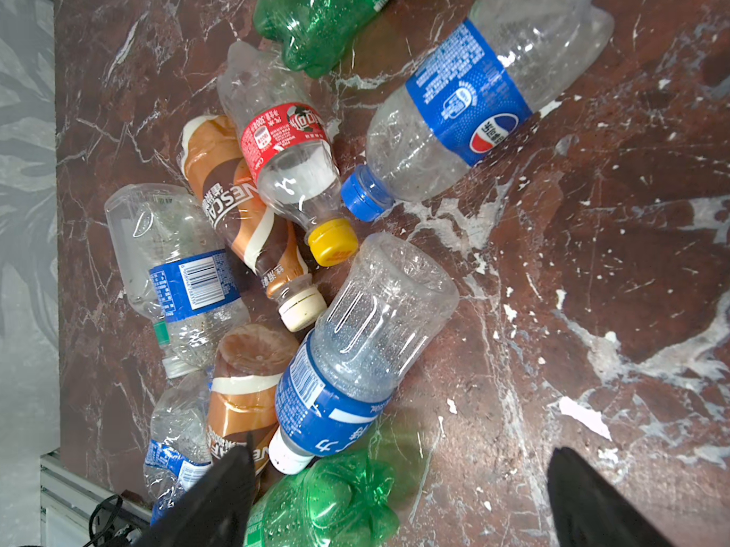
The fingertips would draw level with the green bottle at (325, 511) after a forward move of 0.058 m.
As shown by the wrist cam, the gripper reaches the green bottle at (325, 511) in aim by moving down.
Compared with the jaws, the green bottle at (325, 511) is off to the left.
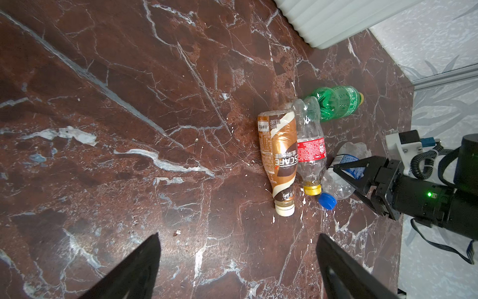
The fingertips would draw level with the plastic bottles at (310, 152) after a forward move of 0.181 m.
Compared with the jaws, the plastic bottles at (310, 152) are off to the right.
